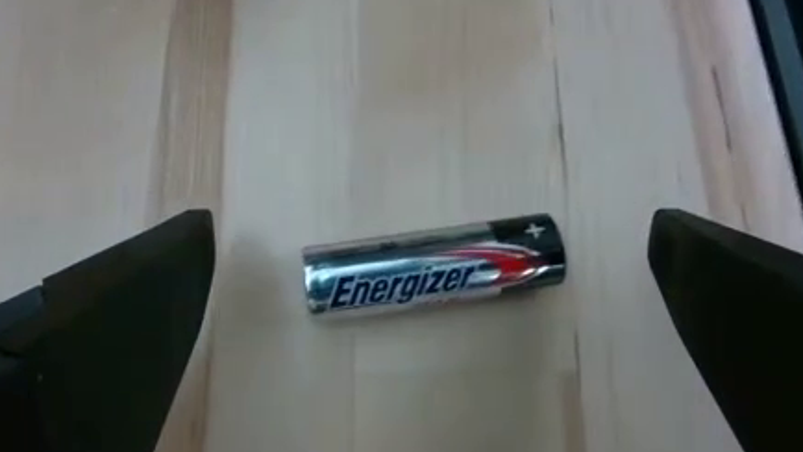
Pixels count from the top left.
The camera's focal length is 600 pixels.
- the Energizer battery at (435, 284) breadth: 1.4 cm
- depth to the Energizer battery at (435, 284): 11.3 cm
- the Energizer battery at (435, 284) real-world length: 4.9 cm
